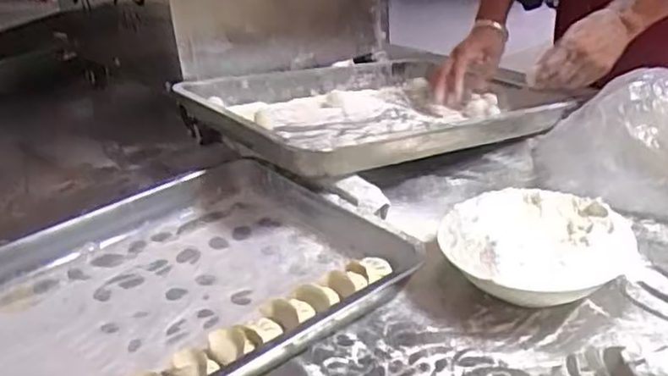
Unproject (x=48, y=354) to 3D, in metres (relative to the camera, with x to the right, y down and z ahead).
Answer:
(-0.263, 0.153, 0.618)

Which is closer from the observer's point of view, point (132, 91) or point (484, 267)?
point (484, 267)

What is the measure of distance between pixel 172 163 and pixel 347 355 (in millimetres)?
527

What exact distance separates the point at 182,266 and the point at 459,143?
36.6 cm

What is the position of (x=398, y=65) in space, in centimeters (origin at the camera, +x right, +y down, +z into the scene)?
(11.7, -22.1, 121.3)

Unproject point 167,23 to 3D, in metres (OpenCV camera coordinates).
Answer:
(-0.290, -0.286, 1.166)

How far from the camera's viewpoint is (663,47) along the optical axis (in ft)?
2.96

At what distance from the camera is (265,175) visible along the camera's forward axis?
856 mm

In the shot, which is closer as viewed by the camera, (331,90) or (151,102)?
(331,90)

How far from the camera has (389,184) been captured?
2.823ft

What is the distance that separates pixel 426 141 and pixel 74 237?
425 millimetres

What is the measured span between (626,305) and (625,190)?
182 mm

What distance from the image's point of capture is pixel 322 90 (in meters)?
1.10

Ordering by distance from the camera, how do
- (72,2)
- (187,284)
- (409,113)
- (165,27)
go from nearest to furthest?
1. (187,284)
2. (409,113)
3. (165,27)
4. (72,2)

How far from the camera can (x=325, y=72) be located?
3.644 ft

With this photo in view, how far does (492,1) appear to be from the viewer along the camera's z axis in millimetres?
1073

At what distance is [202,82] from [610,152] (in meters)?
0.56

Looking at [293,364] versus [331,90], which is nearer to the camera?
[293,364]

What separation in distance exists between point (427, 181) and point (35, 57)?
3.345 ft

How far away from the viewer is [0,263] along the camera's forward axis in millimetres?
730

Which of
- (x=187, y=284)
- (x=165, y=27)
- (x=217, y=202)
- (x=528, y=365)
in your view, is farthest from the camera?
(x=165, y=27)

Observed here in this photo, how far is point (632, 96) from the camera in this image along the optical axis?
0.67 meters

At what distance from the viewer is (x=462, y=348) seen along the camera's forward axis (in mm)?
570
